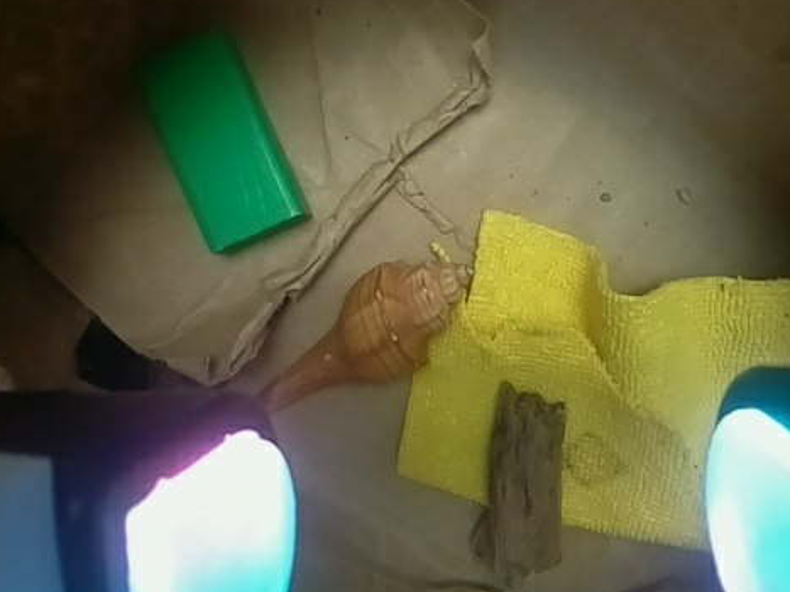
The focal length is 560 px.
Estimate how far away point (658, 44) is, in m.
0.170
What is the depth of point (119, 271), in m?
0.171
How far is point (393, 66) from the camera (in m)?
0.176
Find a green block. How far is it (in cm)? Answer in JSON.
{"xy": [220, 142], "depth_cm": 16.0}
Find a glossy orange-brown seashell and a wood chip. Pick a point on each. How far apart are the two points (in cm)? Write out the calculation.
Glossy orange-brown seashell: pixel (378, 325), depth ≈ 15.7 cm
Wood chip: pixel (523, 481), depth ≈ 16.4 cm
Offset across the image ≈ 6.4 cm
Depth offset = 16.4 − 15.7 = 0.7 cm
Straight-line distance = √(offset across the image² + depth offset²) = √(6.4² + 0.7²) = 6.4 cm
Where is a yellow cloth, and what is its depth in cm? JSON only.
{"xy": [630, 357], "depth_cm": 16.1}
